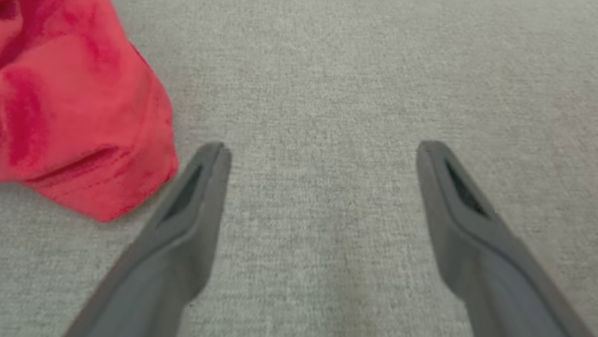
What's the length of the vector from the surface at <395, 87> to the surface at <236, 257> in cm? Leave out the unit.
10.8
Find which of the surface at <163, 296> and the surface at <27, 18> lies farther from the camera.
surface at <27, 18>
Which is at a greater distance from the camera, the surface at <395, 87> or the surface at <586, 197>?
surface at <395, 87>
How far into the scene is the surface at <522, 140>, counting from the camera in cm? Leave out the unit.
19.5
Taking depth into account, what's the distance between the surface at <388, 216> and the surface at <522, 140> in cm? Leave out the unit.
7.4
